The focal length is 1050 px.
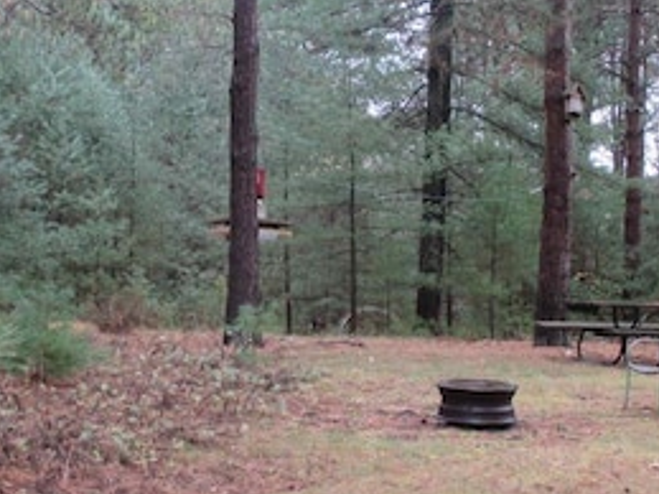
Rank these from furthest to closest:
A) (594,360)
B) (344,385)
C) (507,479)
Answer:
(594,360) > (344,385) > (507,479)

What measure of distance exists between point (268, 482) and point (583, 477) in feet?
6.08

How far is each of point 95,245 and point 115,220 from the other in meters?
1.42

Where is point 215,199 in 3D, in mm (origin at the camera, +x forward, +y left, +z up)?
(21484, 2332, 974)

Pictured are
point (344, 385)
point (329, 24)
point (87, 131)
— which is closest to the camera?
point (344, 385)

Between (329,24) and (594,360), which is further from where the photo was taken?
(329,24)

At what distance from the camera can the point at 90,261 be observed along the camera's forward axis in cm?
1866

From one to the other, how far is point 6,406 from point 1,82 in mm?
13893

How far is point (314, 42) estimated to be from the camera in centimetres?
1692

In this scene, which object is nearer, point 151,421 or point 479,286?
point 151,421

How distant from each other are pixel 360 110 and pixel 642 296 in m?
6.46

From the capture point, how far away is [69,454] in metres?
6.16

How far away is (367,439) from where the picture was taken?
7146 millimetres

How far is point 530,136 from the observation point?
1723 cm

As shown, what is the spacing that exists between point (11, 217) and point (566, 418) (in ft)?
40.4

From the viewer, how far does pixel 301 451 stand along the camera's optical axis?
6.74 metres

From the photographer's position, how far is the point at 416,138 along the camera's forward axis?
684 inches

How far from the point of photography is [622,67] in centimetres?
2115

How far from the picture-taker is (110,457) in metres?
6.27

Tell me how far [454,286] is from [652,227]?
15.5ft

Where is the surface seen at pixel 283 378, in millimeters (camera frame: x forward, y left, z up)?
(9199, 394, -1141)

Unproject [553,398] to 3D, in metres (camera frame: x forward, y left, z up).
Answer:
(8.94, -1.92, -1.29)

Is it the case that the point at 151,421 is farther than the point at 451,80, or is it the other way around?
the point at 451,80
